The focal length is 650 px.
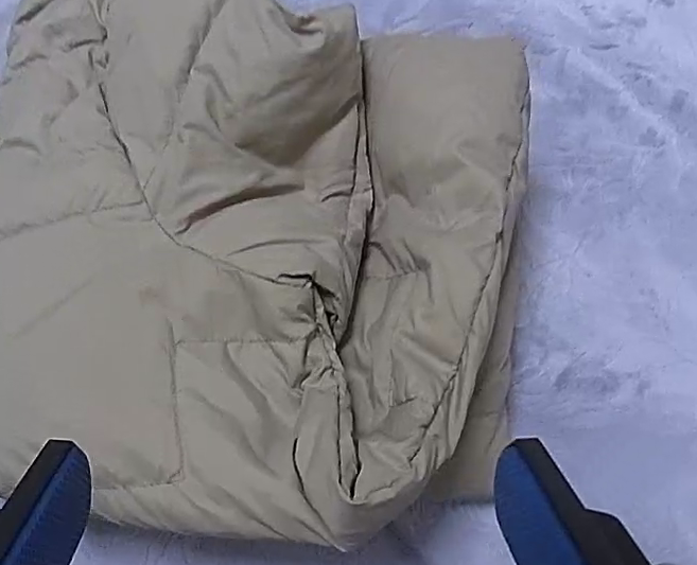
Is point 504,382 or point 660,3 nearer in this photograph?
point 504,382

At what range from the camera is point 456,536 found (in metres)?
0.269

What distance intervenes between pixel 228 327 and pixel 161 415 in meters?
0.042

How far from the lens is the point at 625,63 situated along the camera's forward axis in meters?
0.350

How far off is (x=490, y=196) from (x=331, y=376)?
3.61 inches

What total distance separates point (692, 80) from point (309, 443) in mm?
306

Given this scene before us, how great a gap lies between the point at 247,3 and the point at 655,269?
23.3 centimetres

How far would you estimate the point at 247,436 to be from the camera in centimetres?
22.9

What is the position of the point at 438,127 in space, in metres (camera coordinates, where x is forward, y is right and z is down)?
(0.267, 0.039, -0.065)

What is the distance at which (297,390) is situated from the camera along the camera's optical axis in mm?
238

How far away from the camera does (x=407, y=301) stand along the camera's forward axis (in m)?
0.242

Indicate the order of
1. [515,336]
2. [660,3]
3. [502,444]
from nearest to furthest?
1. [502,444]
2. [515,336]
3. [660,3]

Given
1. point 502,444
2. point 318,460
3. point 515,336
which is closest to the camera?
point 318,460

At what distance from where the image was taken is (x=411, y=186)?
25.8 centimetres

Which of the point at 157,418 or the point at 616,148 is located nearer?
the point at 157,418

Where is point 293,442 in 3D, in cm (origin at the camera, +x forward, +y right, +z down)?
(23.1, -2.0, 5.8)

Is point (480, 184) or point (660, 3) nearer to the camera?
point (480, 184)

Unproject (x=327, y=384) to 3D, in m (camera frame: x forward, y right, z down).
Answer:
(0.233, -0.008, 0.037)

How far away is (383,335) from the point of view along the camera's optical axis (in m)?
0.240

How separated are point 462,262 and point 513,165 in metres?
0.051

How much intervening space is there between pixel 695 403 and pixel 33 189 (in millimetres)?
327

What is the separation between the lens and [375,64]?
0.971 feet

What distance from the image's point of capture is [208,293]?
23.8cm
